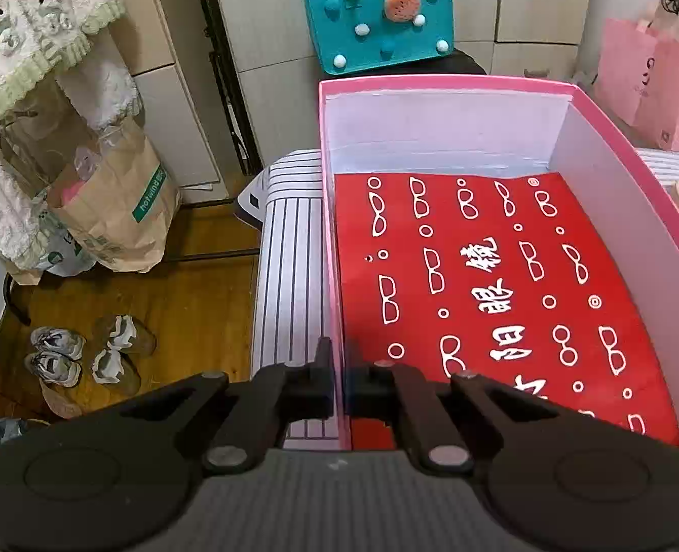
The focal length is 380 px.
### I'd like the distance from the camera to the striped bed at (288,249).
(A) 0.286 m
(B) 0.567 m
A

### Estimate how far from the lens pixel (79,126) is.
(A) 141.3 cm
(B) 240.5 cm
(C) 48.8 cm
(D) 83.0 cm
D

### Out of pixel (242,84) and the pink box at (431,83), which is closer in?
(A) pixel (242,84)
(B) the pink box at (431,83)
B

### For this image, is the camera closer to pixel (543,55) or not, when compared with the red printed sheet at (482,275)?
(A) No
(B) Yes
A

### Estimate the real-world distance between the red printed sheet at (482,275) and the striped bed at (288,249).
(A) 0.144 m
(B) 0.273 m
A

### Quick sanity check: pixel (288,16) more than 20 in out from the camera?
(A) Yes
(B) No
A

